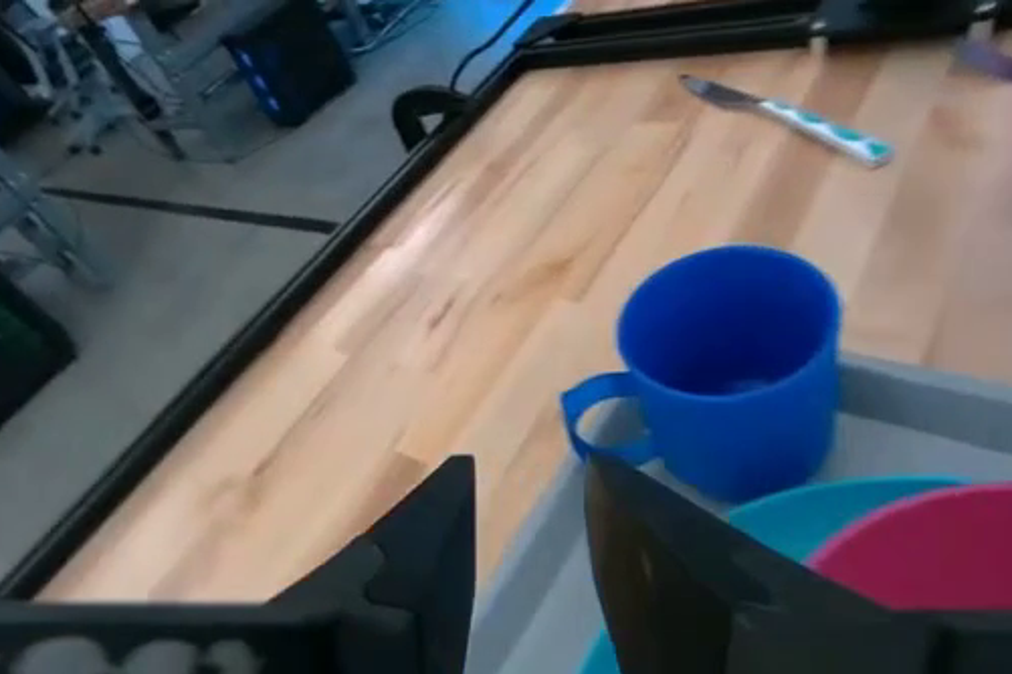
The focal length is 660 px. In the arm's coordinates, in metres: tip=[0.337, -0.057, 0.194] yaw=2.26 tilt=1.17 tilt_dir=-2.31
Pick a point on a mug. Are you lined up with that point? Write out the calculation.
Mug: at (728, 374)
Going straight down, the gripper lands: below the picture
Offset right in the picture ≈ 0.066 m
Offset up in the picture ≈ 0.170 m
Picture right, in the arm's axes = (cos(yaw), sin(yaw)) = (cos(2.26), sin(2.26)) = (-0.636, 0.772)
Picture up, in the arm's axes = (-sin(yaw), cos(yaw)) = (-0.772, -0.636)
Move = offset right · picture right + offset up · picture up = 0.066 · (-0.636, 0.772) + 0.170 · (-0.772, -0.636) = (-0.173, -0.057) m
New position = tip + move = (0.337, -0.057) + (-0.173, -0.057) = (0.164, -0.114) m
Length of the move = √((-0.173)² + (-0.057)²) = 0.182 m
Lined up (within 0.02 m)? 0.182 ≥ 0.02, so no
